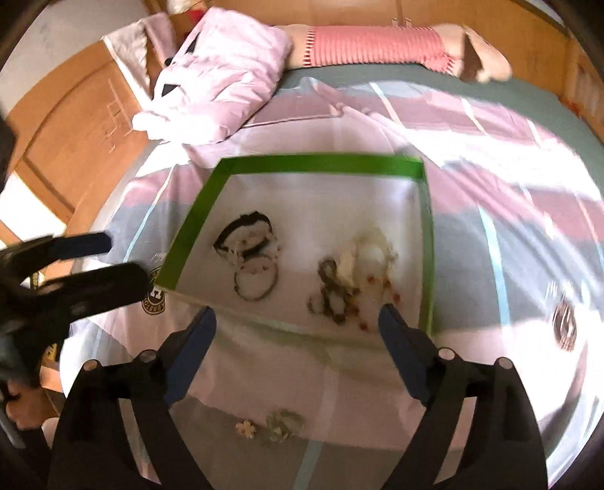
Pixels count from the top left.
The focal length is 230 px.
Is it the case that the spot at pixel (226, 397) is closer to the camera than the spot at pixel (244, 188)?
Yes

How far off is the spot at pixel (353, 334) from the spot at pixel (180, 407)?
Around 23.2 centimetres, point to point.

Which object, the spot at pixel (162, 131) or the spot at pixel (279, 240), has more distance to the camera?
That's the spot at pixel (162, 131).

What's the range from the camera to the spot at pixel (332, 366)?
I'd say 20.9 centimetres.

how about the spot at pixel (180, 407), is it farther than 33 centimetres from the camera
No

